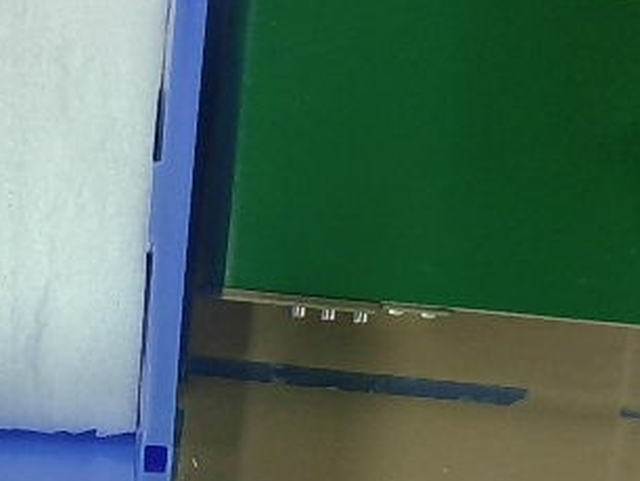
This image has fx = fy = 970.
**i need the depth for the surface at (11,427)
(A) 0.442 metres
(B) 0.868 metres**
A

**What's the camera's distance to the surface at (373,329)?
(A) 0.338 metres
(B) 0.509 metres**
B

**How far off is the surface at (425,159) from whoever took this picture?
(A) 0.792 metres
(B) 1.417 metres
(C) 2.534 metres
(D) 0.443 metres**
D

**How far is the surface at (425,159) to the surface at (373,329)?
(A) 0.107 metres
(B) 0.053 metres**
A

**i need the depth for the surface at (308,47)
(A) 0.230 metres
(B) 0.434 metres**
B

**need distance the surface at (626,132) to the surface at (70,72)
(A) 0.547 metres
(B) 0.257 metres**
B

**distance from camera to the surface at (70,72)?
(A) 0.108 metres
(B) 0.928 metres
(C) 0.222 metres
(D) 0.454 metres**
D

